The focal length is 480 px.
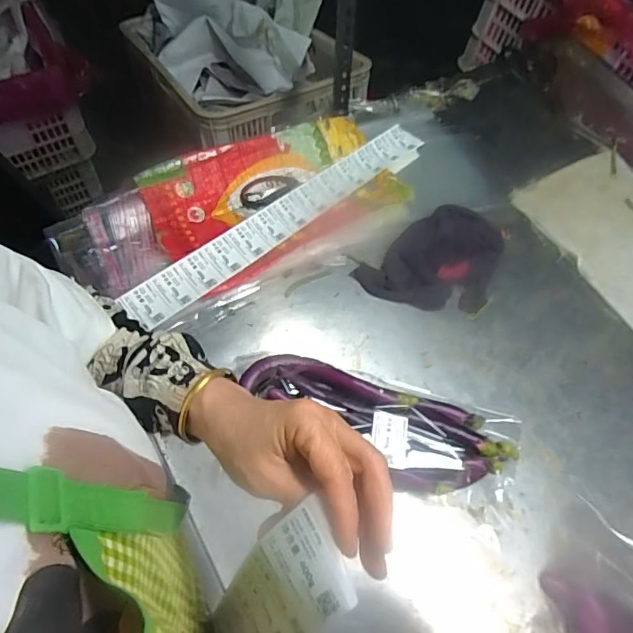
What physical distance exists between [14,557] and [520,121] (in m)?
0.938

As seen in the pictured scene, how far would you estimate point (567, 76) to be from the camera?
36.22 inches

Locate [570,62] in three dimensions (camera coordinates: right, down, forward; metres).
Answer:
(0.483, -0.484, 0.924)

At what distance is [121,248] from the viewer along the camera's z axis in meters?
0.649

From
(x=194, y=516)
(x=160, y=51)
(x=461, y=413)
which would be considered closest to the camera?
(x=194, y=516)

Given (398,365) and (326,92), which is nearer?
(398,365)

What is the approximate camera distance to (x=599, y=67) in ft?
3.035

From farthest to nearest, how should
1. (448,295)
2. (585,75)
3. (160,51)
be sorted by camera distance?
(160,51) → (585,75) → (448,295)

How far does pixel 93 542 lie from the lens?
0.254 m

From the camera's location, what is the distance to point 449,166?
2.624 feet

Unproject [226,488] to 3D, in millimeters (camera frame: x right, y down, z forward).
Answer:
(-104, 199, 564)

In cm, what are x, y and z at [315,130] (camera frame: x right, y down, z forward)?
(-0.2, -29.1, 74.9)

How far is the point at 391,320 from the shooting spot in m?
0.667

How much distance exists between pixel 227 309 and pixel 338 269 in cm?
17.0

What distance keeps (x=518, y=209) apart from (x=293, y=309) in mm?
403

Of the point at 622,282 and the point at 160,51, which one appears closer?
the point at 622,282

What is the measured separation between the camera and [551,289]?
71.6cm

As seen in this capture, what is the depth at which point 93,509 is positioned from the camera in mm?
262

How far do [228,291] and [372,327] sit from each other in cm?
19.9

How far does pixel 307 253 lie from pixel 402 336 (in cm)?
17.8

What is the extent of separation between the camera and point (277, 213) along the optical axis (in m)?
0.696

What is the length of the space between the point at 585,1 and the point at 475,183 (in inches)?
17.25
